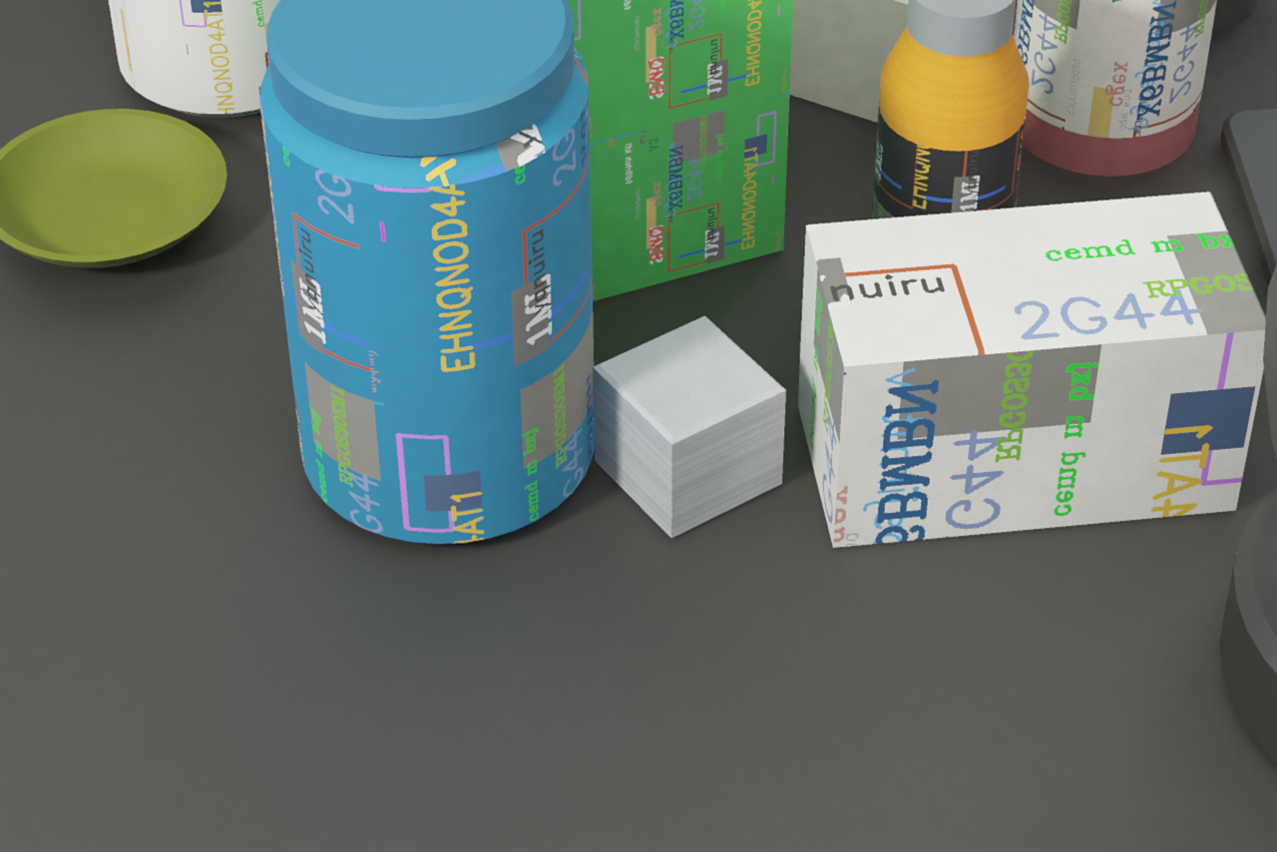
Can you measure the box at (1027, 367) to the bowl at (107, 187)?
Close to 12 inches.
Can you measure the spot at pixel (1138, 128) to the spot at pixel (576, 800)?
Close to 12 inches.
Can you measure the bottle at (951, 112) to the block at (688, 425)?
Close to 5 inches.
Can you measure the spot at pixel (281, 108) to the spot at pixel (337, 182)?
Close to 1 inch.
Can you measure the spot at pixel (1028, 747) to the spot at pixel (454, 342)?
Close to 7 inches.
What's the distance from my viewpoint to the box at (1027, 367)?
The box at (1027, 367) sits about 29 inches away.
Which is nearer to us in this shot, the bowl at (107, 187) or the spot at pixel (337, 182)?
The spot at pixel (337, 182) sits closer.
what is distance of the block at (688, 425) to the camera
Roughly 30 inches.
